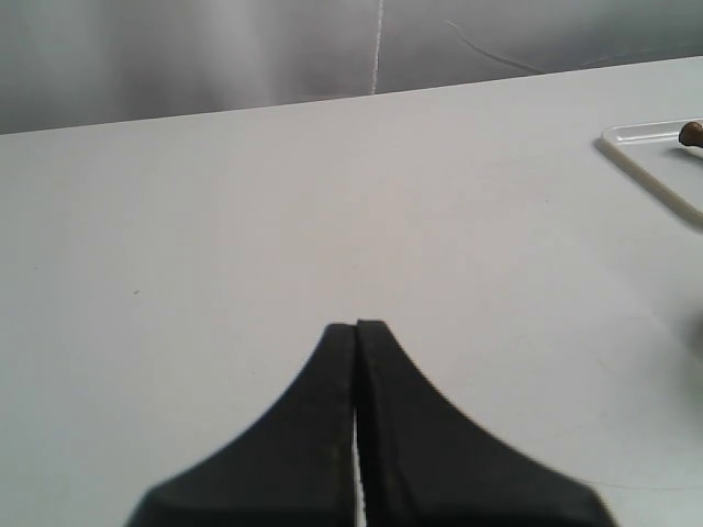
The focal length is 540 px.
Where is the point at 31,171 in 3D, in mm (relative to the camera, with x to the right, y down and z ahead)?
(-329, -70, 565)

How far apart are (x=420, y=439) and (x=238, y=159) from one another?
502mm

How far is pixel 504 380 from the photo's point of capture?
1.064 feet

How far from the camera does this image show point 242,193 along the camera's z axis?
1.645ft

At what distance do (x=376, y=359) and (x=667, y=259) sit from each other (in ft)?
1.25

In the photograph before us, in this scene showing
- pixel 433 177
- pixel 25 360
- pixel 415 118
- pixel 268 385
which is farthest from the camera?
pixel 415 118

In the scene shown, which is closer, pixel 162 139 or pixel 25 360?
pixel 25 360

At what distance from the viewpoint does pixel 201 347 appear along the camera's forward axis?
0.38 metres

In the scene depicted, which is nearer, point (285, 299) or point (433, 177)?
point (285, 299)

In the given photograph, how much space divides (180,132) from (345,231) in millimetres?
265

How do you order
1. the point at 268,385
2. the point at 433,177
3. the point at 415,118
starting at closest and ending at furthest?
the point at 268,385
the point at 433,177
the point at 415,118

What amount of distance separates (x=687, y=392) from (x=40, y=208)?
54.8 cm

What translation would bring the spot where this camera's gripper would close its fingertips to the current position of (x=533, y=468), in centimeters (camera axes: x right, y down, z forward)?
(1.9, -0.6, -5.9)

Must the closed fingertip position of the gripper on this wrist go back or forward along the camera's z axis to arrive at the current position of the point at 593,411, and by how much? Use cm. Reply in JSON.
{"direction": "forward", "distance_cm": 19.5}

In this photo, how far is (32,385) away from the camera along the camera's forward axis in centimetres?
39.2

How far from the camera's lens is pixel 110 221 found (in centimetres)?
49.7

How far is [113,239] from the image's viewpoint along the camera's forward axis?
47.8 centimetres

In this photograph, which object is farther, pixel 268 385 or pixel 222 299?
pixel 222 299

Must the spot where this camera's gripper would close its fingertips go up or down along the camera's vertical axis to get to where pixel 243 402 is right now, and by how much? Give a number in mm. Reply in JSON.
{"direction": "down", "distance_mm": 72}

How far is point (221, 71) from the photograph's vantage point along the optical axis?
64.3 centimetres

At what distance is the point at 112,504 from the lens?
32.6 cm

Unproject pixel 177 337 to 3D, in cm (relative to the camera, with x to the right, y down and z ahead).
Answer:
(-12.4, 7.1, 39.1)

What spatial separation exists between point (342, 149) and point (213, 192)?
13.3cm

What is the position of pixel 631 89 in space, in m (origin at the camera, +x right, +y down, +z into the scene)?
(0.316, -0.168, 0.613)

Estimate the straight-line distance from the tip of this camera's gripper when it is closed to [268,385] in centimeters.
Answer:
24.4

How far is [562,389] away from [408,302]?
110 millimetres

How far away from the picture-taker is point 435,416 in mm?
77
